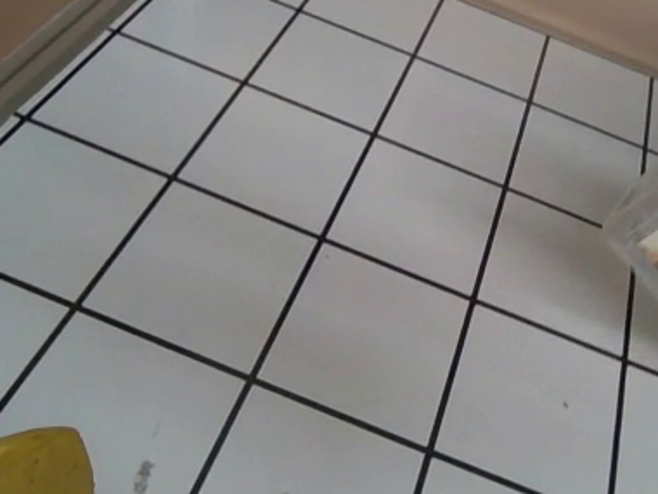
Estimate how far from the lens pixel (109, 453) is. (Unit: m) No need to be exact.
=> 0.33 m.
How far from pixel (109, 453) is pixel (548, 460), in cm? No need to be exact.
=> 22 cm.
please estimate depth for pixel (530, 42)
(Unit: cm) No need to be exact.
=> 58 cm.
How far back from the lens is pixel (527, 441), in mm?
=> 365 mm.
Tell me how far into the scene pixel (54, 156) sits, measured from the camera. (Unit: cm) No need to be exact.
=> 43 cm.
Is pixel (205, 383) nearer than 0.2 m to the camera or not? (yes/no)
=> No.
